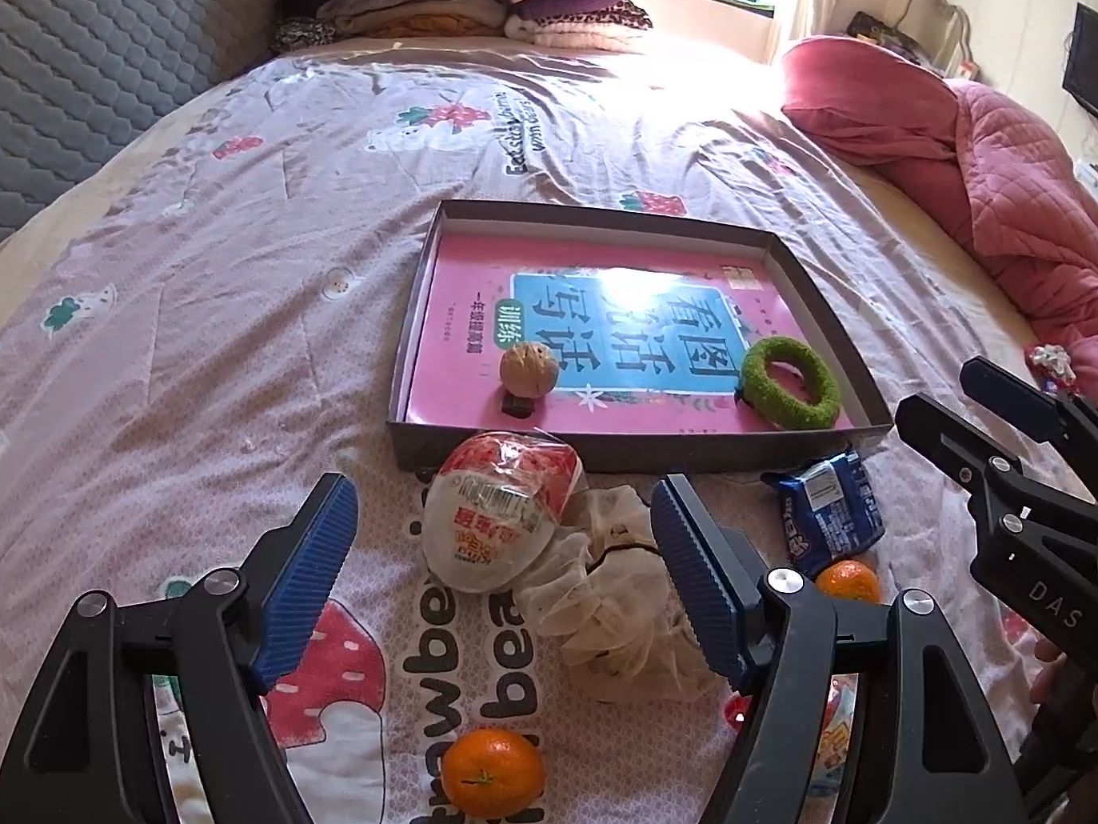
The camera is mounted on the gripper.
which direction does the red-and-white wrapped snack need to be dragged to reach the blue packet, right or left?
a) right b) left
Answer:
a
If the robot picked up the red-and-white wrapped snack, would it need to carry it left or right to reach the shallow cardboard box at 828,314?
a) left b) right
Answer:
b
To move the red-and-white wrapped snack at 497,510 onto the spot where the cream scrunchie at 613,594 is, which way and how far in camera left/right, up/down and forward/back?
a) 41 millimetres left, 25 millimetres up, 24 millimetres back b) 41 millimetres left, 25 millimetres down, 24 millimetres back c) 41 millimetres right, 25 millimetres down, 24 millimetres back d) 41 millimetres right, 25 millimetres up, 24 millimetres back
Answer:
c
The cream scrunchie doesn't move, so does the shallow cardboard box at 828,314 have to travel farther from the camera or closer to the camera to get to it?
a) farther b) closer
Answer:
b
